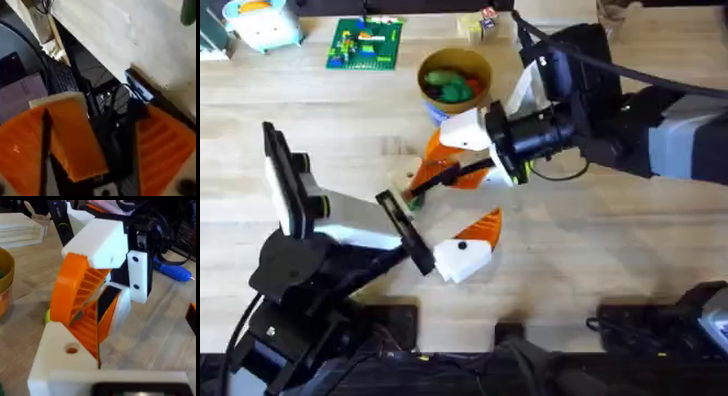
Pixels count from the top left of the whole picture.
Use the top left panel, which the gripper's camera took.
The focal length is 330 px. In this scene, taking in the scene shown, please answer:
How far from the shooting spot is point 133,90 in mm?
538

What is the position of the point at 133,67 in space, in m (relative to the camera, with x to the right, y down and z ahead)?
(0.053, -0.047, 0.515)

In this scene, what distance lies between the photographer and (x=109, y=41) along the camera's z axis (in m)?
0.560

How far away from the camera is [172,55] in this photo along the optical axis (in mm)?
386

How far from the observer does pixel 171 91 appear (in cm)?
43.2

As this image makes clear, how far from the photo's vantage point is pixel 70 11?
697 mm

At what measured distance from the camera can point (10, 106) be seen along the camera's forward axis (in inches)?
48.02

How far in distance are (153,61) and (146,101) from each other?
0.083m

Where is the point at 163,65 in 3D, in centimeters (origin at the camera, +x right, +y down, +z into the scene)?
(8.1, -4.1, 41.6)

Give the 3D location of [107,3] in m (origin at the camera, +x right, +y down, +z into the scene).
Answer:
(0.013, -0.138, 0.488)

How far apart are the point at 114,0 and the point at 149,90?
0.442 ft

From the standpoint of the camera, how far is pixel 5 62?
2.133 m

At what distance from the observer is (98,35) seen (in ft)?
1.955

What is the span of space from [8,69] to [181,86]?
183.7cm

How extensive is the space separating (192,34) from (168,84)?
112mm

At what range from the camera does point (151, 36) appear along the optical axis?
412mm
